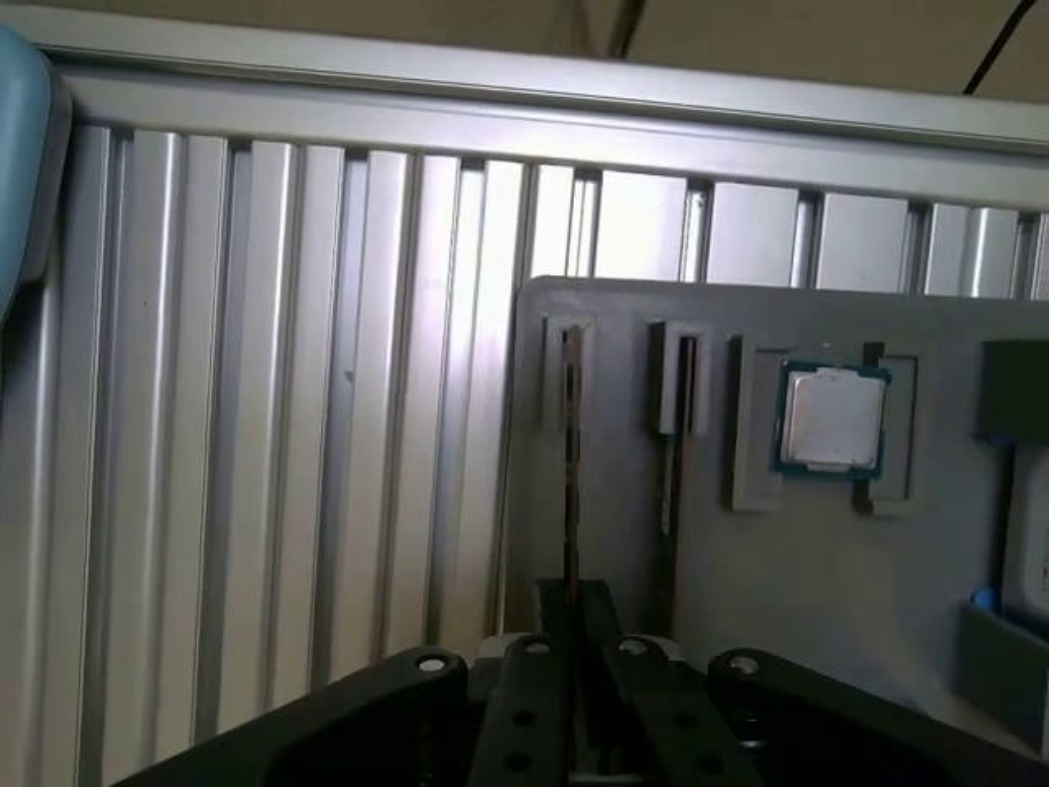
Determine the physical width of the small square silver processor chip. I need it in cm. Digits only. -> 3.3
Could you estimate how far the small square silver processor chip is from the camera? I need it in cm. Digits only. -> 20.8
